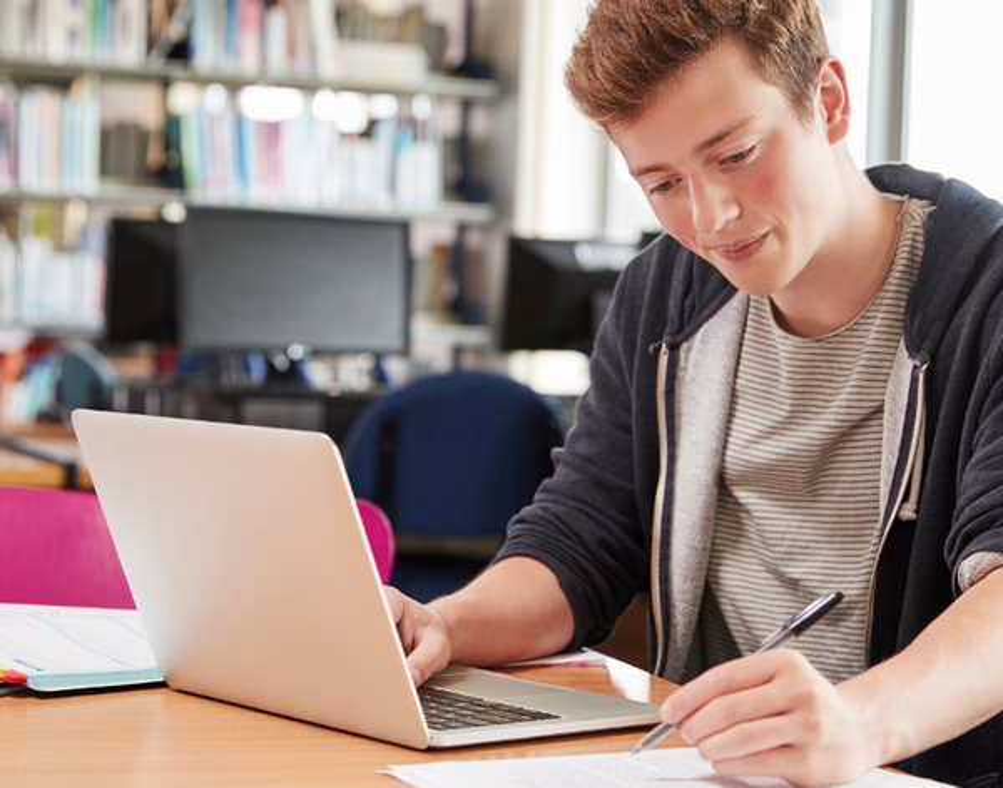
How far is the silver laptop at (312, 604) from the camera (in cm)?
97.6
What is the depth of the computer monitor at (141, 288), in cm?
410.9
